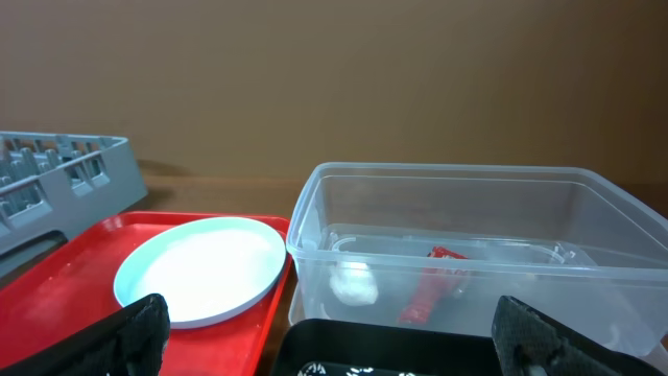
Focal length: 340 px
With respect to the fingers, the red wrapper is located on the right.
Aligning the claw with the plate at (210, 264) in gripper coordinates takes 14 cm to the left and 18 cm down.
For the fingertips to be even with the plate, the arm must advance 25 cm.
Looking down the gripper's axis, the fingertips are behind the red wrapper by 13 cm.
